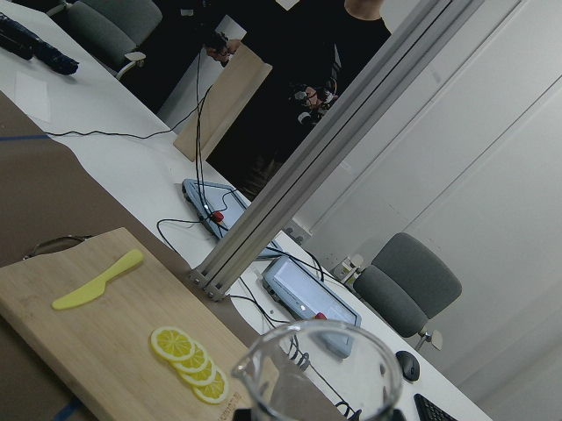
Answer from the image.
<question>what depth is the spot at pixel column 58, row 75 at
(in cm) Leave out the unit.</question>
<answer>117.5</answer>
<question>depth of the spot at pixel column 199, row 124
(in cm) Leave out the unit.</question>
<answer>123.4</answer>
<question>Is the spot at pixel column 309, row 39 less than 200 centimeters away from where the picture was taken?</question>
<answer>Yep</answer>
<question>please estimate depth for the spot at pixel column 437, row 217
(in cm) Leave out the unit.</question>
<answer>242.8</answer>
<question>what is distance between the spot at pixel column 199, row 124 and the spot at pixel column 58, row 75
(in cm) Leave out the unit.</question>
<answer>42.3</answer>
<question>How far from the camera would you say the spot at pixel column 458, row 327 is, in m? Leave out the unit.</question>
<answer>2.542</answer>
